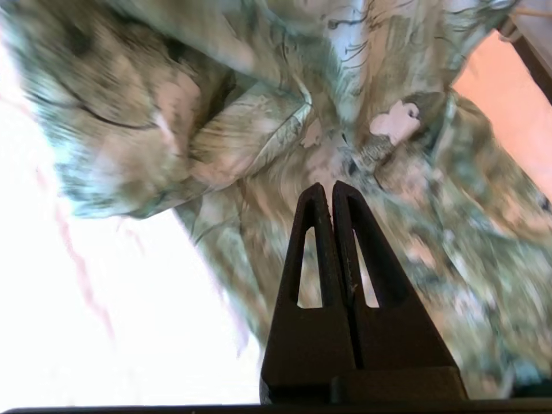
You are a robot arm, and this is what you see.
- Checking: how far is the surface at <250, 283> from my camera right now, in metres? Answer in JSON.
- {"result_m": 0.443}
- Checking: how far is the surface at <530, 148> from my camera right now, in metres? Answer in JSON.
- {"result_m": 0.560}
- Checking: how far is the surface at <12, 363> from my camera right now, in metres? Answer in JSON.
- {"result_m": 0.404}
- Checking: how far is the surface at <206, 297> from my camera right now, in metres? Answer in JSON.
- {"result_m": 0.448}
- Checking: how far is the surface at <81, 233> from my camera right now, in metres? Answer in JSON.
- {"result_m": 0.456}
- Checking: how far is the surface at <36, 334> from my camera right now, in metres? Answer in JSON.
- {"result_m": 0.416}
